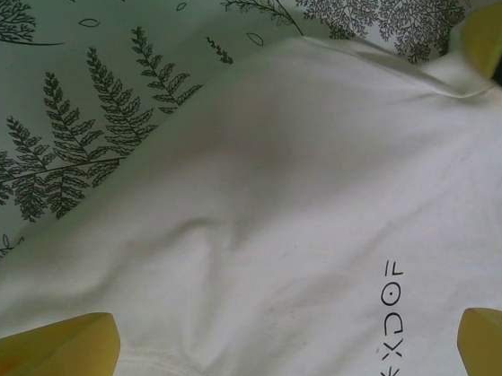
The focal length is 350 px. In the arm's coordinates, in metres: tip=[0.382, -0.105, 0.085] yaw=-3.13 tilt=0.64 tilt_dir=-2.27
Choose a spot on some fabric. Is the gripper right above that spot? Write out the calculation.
Fabric: at (95, 61)
Going straight down, the gripper lands at: (224, 282)
Offset right in the picture ≈ -0.049 m
Offset up in the picture ≈ 0.089 m
Picture right, in the arm's axes = (cos(yaw), sin(yaw)) = (cos(-3.13), sin(-3.13)) = (-1.000, -0.012)
Picture up, in the arm's axes = (-sin(yaw), cos(yaw)) = (0.012, -1.000)
Move = offset right × picture right + offset up × picture up = -0.049 × (-1.000, -0.012) + 0.089 × (0.012, -1.000) = (0.050, -0.088) m
New position = tip + move = (0.382, -0.105) + (0.050, -0.088) = (0.432, -0.193) m
Distance to move = √(0.050² + (-0.088)²) = 0.101 m
Lined up (within 0.02 m)? 0.101 ≥ 0.02, so no
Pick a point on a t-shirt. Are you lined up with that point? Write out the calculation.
T-shirt: at (289, 251)
Going straight down, the gripper lands at: (224, 282)
Offset right in the picture ≈ 0.031 m
Offset up in the picture ≈ 0.011 m
Picture right, in the arm's axes = (cos(yaw), sin(yaw)) = (cos(-3.13), sin(-3.13)) = (-1.000, -0.012)
Picture up, in the arm's axes = (-sin(yaw), cos(yaw)) = (0.012, -1.000)
Move = offset right × picture right + offset up × picture up = 0.031 × (-1.000, -0.012) + 0.011 × (0.012, -1.000) = (-0.031, -0.011) m
New position = tip + move = (0.382, -0.105) + (-0.031, -0.011) = (0.351, -0.116) m
Distance to move = √((-0.031)² + (-0.011)²) = 0.033 m
Lined up (within 0.02 m)? 0.033 ≥ 0.02, so no
